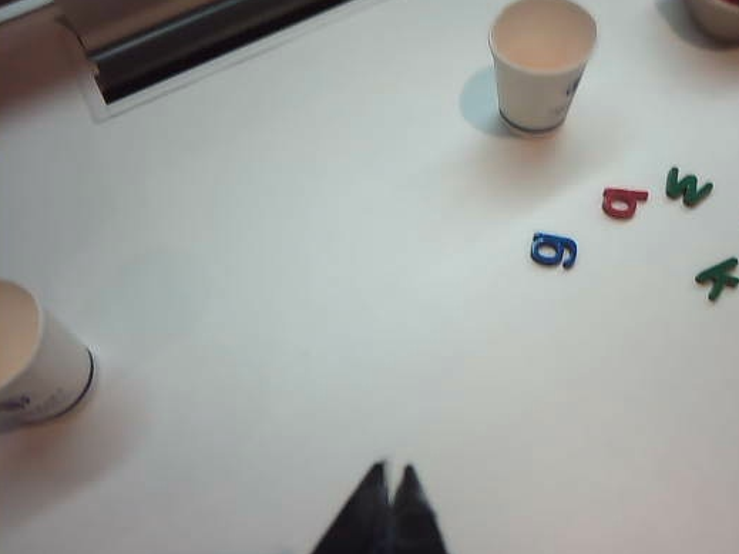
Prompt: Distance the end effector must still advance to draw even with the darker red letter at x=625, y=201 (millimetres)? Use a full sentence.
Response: In the gripper's forward direction, the gap from the tips to the darker red letter at x=625, y=201 measures 363 millimetres.

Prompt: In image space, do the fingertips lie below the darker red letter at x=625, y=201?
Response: Yes.

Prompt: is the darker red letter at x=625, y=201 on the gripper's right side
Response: Yes

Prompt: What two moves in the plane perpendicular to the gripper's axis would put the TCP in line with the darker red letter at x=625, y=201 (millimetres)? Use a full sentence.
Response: The alignment correction needed for the darker red letter at x=625, y=201 in the tool frame is 132 millimetres right and 131 millimetres down.

